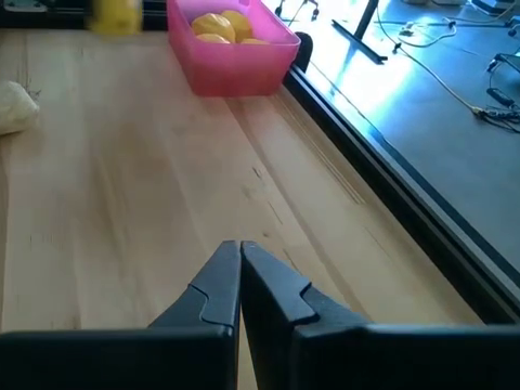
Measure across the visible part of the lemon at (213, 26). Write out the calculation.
Real span: about 5.2 cm
Edges: (193, 22), (233, 30)
Span in pixels = sqrt((233 - 193)^2 + (30 - 22)^2) = 41 px
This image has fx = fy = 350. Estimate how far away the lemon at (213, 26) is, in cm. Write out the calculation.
Distance = focal length * real span / span in pixels = 350 * 5.2 / 41 = 44.4 cm
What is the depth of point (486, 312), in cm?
25.8
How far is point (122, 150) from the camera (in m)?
0.328
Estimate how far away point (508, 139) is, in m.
2.255
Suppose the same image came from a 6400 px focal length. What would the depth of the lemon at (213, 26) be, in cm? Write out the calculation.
Distance = focal length * real span / span in pixels = 6400 * 5.2 / 41 = 811.7 cm
